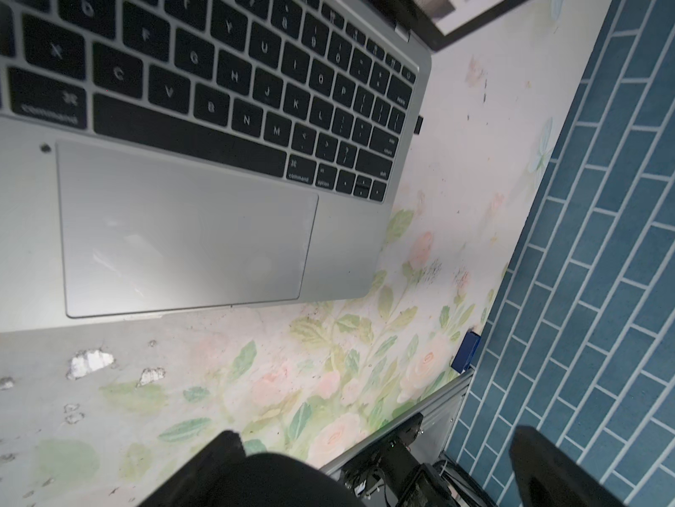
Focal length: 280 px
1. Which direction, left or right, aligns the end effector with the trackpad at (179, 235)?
The trackpad at (179, 235) is positioned to the gripper's left.
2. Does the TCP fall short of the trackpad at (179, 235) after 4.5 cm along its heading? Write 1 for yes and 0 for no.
1
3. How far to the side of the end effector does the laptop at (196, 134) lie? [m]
Seen from the wrist camera, the laptop at (196, 134) is offset from the fingertips by 0.099 m left.
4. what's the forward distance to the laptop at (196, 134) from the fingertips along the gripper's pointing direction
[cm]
The laptop at (196, 134) lies ahead of the gripper tips, along the gripper axis, by 10.7 cm.
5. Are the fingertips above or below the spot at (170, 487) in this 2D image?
The fingertips appear above the spot at (170, 487) in the 2D image.
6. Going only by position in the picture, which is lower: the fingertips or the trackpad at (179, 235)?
The fingertips are lower in the picture.
